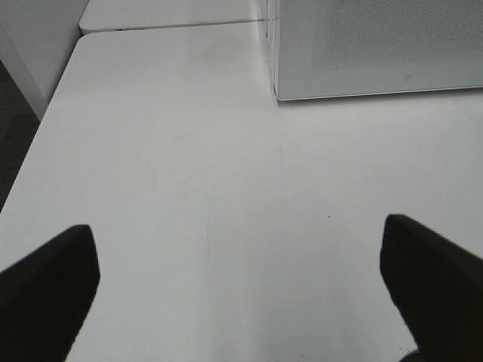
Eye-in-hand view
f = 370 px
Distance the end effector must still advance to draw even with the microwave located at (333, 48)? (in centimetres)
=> 36.6 centimetres
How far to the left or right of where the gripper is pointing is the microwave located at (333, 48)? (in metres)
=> 0.117 metres to the right
